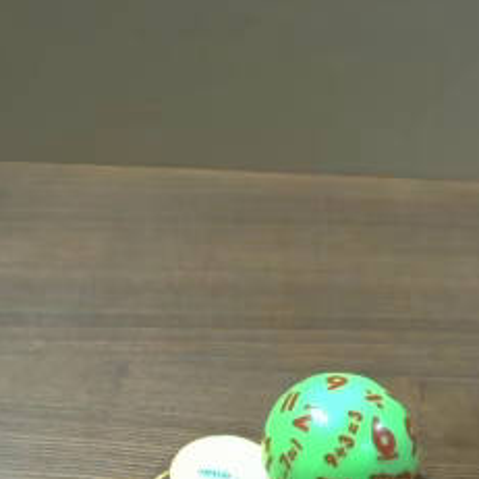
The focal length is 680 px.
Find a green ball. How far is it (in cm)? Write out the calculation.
Location: (341, 436)
Opposite edges: (262, 451), (415, 451)
Size in the image = 415 - 262 = 153 px
Physical size ≈ 6.2 cm
Depth = focal length · physical size / size in the image = 680 · 6.2 / 153 = 27.6 cm
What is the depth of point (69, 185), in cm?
59.6
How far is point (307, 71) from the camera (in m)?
0.57
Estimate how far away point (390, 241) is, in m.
0.52
